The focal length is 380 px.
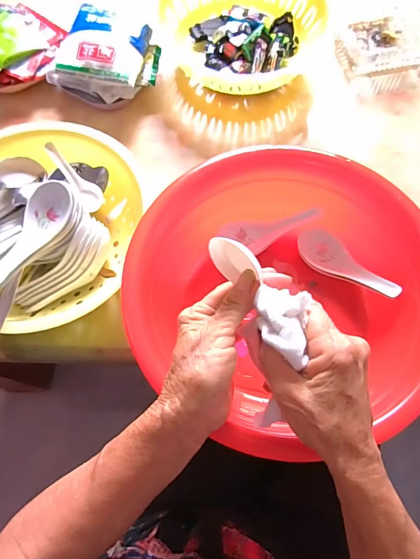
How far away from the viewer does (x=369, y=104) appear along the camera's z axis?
1.902ft

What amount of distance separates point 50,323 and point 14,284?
0.058 m

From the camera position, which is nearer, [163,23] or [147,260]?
[147,260]

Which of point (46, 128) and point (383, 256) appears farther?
point (46, 128)

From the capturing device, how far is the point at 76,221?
1.349 ft

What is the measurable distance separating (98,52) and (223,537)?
59.9 centimetres

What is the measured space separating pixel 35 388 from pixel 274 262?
67.4cm

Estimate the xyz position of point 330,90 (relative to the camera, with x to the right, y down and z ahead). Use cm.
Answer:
(18.0, -28.3, 59.0)

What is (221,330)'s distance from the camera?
0.854ft

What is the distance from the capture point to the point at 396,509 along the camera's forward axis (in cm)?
23.4

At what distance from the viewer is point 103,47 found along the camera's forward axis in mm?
509

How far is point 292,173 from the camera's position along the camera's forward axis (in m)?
0.421

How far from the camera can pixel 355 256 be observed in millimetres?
424

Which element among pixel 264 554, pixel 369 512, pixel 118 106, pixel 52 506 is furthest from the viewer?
pixel 118 106

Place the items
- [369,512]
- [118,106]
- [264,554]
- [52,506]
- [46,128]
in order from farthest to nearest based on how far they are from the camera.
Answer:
[118,106]
[46,128]
[264,554]
[52,506]
[369,512]

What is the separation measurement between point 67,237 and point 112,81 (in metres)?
0.242

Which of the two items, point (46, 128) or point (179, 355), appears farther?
point (46, 128)

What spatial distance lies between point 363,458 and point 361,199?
26.9cm

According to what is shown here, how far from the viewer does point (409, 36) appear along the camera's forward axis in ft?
1.973

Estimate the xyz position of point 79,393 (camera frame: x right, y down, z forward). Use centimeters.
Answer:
(-30.8, 26.9, 87.0)

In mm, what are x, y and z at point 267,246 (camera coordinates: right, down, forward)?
(68, -38, 451)

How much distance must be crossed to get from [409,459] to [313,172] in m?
0.694

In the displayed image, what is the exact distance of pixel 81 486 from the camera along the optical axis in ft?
0.852
